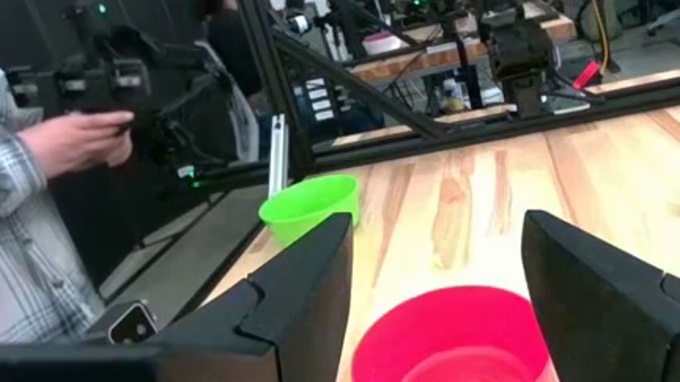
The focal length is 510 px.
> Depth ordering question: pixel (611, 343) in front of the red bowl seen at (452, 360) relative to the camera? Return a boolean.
true
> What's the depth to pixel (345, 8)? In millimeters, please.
2054
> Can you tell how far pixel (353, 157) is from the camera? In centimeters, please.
83
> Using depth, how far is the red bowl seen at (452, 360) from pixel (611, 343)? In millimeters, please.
303
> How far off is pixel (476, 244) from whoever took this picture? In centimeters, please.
49
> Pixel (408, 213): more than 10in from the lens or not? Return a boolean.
true
